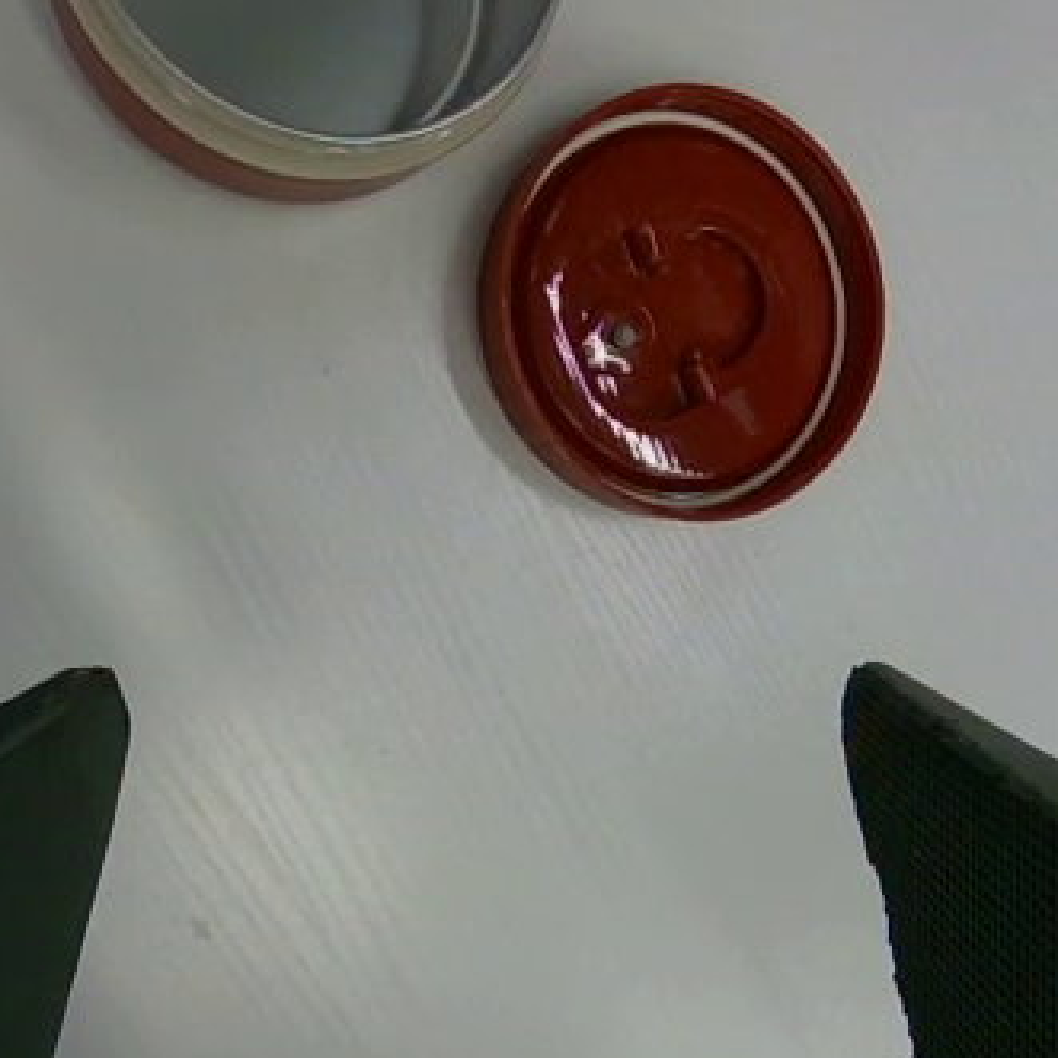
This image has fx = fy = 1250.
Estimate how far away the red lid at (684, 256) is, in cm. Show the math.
Real span: about 11.6 cm
Edge pixels: (684, 87), (684, 516)
Span in the image = 516 - 87 = 429 px
Distance from the camera = focal length * real span / span in the image = 1250 * 11.6 / 429 = 33.8 cm
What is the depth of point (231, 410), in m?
0.308
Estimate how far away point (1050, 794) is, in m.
0.101
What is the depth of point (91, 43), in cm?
26.2
